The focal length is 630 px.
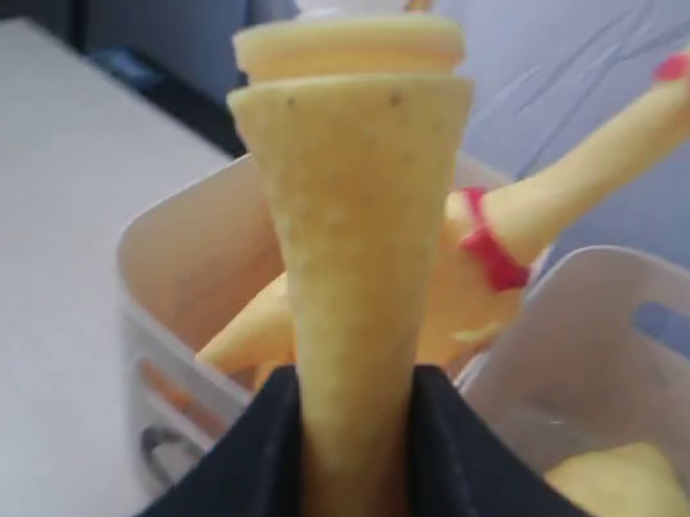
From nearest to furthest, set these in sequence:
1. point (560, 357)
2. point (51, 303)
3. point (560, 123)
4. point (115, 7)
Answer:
point (560, 357)
point (51, 303)
point (560, 123)
point (115, 7)

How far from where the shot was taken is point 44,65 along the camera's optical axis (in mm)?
707

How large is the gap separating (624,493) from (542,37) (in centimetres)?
40.4

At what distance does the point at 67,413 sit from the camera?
393 millimetres

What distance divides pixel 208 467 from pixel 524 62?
55.1 cm

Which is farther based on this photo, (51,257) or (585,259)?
(51,257)

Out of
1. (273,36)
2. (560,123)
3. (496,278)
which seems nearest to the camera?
(273,36)

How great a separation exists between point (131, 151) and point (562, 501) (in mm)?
601

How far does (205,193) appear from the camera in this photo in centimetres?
36.3

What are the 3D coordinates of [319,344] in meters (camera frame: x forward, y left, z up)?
(0.101, 0.004, -0.014)

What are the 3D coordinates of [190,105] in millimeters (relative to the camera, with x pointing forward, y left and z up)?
(1089, 267, 264)

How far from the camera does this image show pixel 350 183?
89 millimetres

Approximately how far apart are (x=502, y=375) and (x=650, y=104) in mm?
169

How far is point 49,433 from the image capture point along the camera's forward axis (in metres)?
0.382

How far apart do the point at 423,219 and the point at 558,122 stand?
1.686 feet

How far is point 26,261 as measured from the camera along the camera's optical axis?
0.482m

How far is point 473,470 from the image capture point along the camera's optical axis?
0.081 metres

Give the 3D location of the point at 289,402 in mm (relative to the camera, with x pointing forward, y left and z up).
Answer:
(101, 9, -23)

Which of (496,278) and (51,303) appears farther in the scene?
(51,303)

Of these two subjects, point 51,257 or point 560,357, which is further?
point 51,257

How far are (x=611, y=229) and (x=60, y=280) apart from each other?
462mm

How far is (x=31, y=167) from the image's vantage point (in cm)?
56.7

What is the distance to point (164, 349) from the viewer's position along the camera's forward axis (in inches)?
10.52
